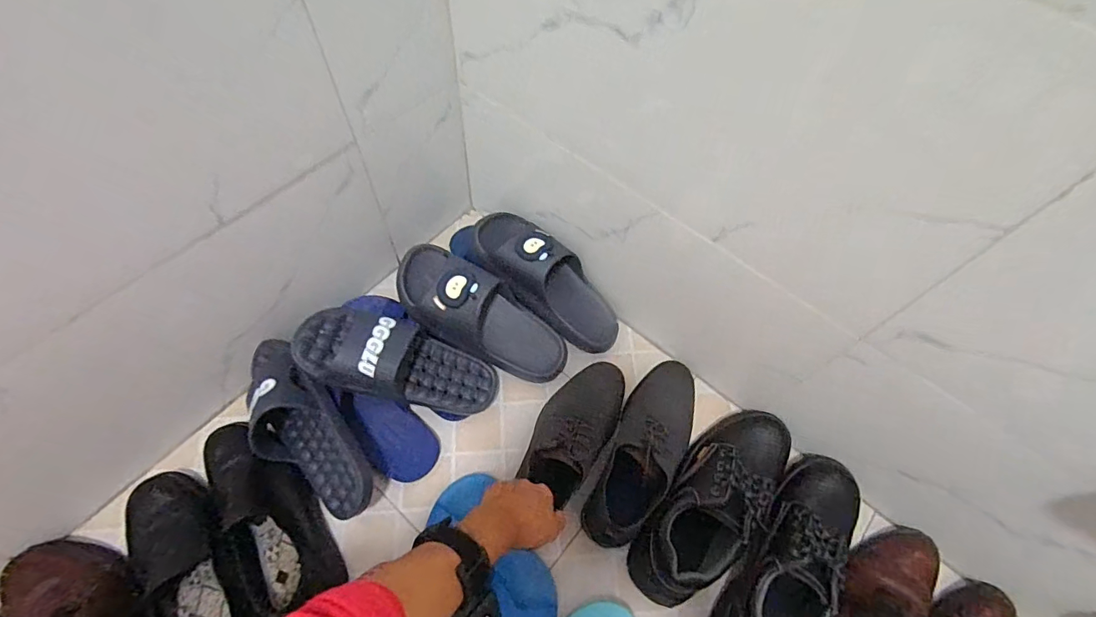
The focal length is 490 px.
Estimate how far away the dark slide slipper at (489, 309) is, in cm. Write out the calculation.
Edges: (397, 271), (567, 359)
Physical size across the view ≈ 28.5 cm
Size in the image = √((567 - 397)² + (359 - 271)²) = 191 px
Distance = focal length × physical size / size in the image = 490 × 28.5 / 191 = 73.1 cm
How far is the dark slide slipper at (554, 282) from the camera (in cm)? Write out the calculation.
Edges: (481, 218), (616, 339)
Physical size across the view ≈ 27.7 cm
Size in the image = √((616 - 481)² + (339 - 218)²) = 181 px
Distance = focal length × physical size / size in the image = 490 × 27.7 / 181 = 75.0 cm
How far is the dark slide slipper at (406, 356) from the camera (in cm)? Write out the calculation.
Edges: (293, 335), (498, 385)
Physical size across the view ≈ 29.2 cm
Size in the image = √((498 - 293)² + (385 - 335)²) = 211 px
Distance = focal length × physical size / size in the image = 490 × 29.2 / 211 = 67.8 cm
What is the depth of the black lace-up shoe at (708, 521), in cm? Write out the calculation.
Edges: (769, 413), (654, 602)
Physical size across the view ≈ 28.6 cm
Size in the image = √((769 - 654)² + (602 - 413)²) = 221 px
Distance = focal length × physical size / size in the image = 490 × 28.6 / 221 = 63.4 cm
